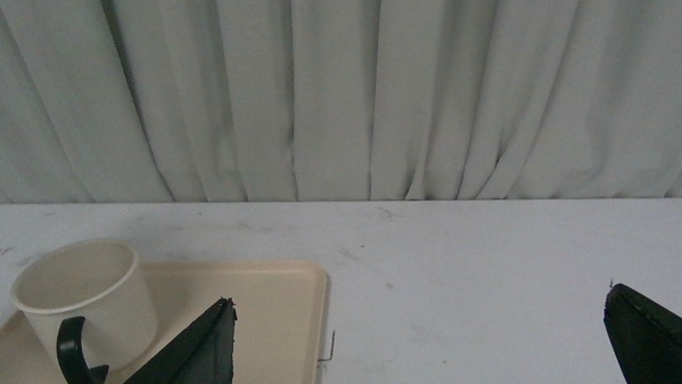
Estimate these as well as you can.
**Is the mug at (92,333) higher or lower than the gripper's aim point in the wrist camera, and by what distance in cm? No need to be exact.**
Down: 20 cm

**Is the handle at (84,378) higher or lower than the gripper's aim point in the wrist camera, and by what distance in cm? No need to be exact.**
Down: 21 cm

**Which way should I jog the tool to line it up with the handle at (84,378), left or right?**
Left

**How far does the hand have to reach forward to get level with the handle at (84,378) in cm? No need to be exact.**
~14 cm

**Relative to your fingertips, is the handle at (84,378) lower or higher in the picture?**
Lower

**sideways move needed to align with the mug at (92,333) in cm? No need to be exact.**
Left: 22 cm

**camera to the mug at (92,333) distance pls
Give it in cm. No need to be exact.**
~36 cm

